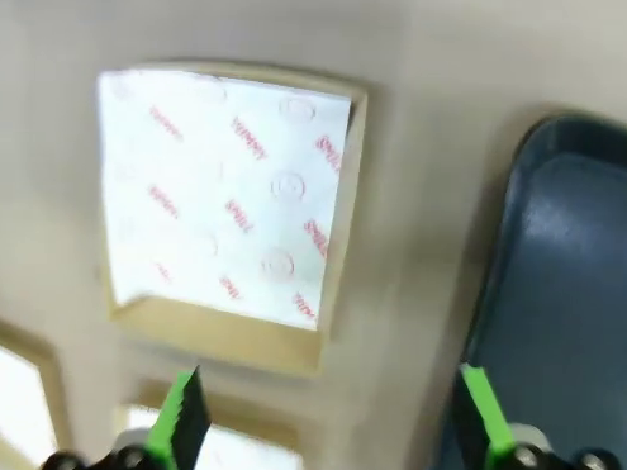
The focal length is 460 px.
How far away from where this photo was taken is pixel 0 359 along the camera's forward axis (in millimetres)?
309

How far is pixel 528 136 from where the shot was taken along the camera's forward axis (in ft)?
0.610

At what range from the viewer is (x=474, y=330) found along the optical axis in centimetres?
21.6

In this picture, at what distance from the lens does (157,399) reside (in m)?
0.292

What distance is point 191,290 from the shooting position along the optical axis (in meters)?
0.265

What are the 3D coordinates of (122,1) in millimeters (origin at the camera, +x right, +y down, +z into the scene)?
(-112, -137, 229)

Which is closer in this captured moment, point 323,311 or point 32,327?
point 323,311

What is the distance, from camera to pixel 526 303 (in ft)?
0.750

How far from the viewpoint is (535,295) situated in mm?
227

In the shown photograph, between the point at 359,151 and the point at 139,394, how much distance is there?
0.727 ft

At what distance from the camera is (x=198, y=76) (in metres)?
0.216

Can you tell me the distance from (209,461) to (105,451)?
0.348ft

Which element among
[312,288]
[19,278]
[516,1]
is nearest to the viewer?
[516,1]

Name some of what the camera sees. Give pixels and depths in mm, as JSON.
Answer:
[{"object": "empty box", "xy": [224, 191], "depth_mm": 245}]

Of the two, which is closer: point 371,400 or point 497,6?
point 497,6

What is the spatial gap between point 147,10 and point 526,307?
0.877ft

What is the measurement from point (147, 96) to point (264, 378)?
0.175 meters

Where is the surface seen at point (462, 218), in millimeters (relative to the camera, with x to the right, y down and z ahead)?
(77, -9, 227)
